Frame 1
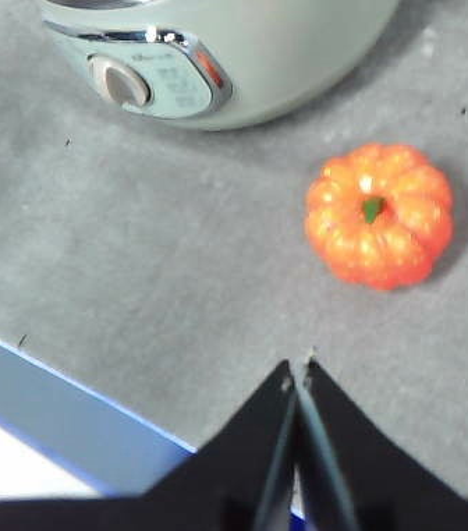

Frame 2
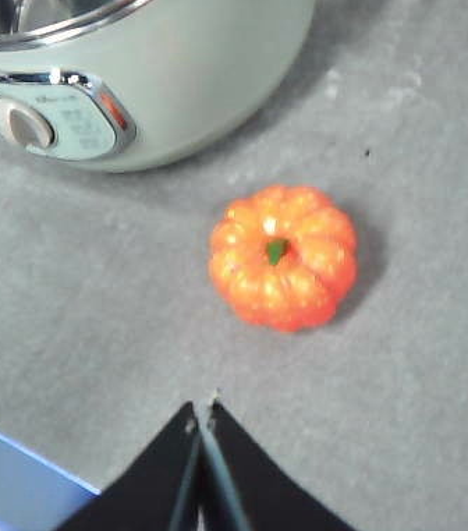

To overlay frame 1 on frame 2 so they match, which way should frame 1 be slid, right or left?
left
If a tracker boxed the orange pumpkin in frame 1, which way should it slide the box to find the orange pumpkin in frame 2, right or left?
left
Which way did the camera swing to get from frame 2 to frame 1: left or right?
left
